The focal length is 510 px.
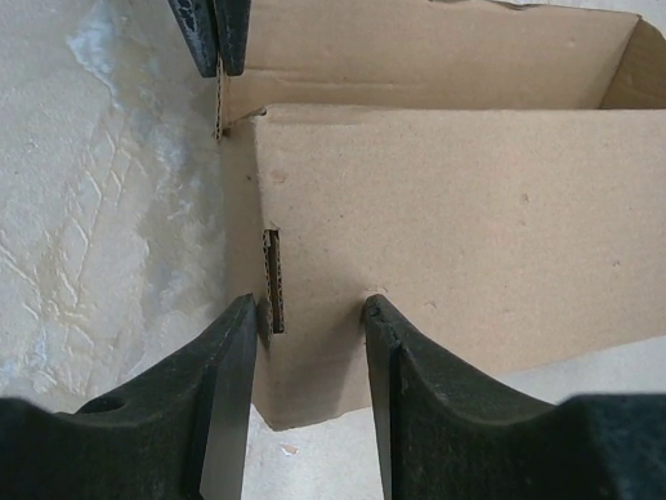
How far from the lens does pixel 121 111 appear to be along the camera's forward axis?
166mm

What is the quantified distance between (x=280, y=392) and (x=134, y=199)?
0.084 meters

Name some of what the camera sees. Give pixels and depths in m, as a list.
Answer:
- top panel [472,221]: 0.161 m

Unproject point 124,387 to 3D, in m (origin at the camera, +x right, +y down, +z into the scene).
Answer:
(-0.036, 0.023, 0.084)

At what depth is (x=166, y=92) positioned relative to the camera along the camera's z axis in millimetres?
171

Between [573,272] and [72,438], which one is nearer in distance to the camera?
[72,438]

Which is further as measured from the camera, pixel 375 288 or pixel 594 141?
pixel 594 141

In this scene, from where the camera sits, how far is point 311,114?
0.451 ft

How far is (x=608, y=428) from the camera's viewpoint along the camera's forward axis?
3.4 centimetres

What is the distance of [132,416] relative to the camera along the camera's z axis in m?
0.065

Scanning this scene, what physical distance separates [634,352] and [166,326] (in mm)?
252

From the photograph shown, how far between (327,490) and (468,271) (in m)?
0.122

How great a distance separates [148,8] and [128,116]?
1.43 inches

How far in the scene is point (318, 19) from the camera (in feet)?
0.575

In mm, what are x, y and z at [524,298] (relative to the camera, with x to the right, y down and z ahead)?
(65, 16, 174)

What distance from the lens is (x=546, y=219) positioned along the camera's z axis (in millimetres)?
173

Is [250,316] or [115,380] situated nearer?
[250,316]

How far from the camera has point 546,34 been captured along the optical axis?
8.17 inches
